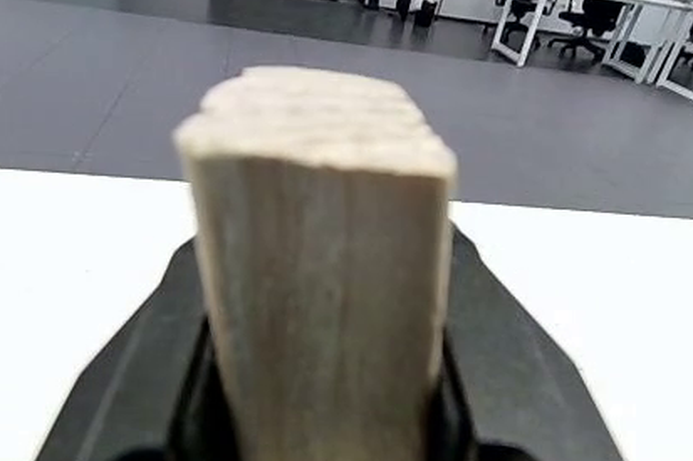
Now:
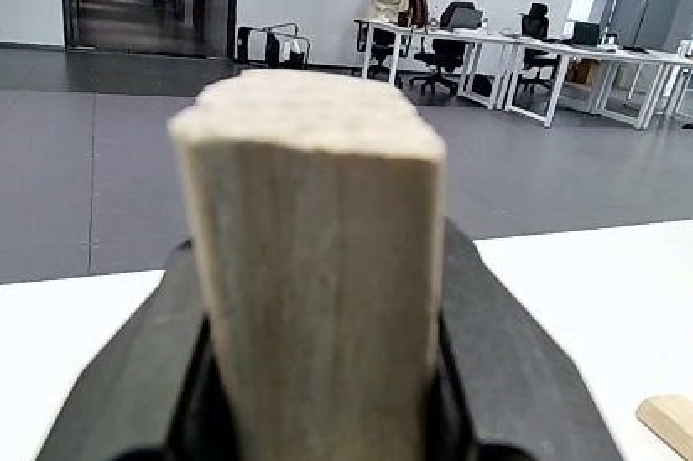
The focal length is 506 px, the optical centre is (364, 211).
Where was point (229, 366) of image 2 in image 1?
on the gripper
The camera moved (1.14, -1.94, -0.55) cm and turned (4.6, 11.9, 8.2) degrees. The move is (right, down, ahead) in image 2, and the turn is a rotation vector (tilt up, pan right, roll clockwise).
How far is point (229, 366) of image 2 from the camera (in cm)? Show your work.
Match in image 1: it moves with the camera, so can't triangulate
Estimated depth ~ 6.0 cm
